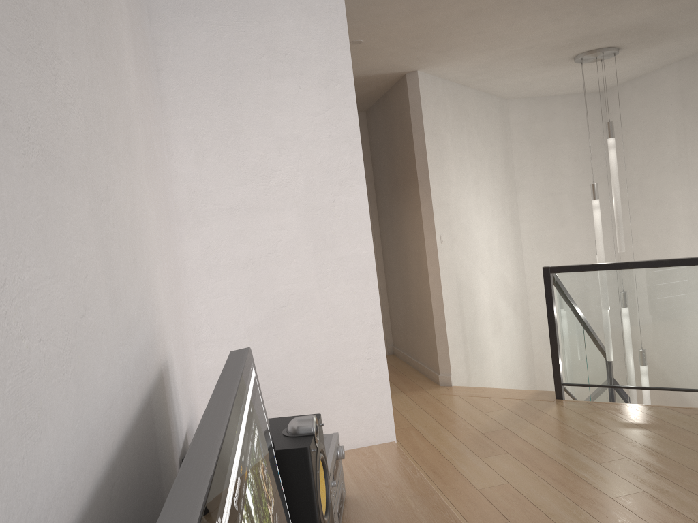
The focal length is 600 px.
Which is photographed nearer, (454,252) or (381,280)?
(454,252)

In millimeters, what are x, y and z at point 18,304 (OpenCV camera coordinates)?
(-220, 28, 402)

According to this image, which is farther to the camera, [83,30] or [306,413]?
[306,413]

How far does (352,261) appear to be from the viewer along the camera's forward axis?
6.39 ft

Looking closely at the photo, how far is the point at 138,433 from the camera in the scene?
2.50 feet

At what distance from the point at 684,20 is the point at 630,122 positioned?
2330mm

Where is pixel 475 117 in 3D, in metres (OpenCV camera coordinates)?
(1.27, -1.45, 6.07)

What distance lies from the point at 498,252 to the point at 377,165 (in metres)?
1.57

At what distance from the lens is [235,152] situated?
6.12ft

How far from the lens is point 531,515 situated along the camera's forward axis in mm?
2879

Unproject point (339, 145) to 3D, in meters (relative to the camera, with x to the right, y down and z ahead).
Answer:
(-0.03, -0.37, 1.93)

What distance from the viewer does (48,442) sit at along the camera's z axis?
424 millimetres

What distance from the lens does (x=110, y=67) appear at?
3.06 ft

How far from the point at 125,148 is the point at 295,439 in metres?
0.62

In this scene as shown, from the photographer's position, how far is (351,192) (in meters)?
1.94

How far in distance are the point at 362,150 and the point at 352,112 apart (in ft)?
15.6

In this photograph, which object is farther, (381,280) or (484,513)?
(381,280)

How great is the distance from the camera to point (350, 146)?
194 centimetres

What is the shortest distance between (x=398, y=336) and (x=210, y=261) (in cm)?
479

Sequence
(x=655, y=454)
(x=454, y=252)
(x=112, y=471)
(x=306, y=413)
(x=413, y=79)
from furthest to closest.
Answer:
(x=454, y=252) → (x=413, y=79) → (x=655, y=454) → (x=306, y=413) → (x=112, y=471)

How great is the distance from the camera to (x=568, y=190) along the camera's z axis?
7.11 meters

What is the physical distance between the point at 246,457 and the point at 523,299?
6599 mm

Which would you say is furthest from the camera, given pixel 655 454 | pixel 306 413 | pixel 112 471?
pixel 655 454
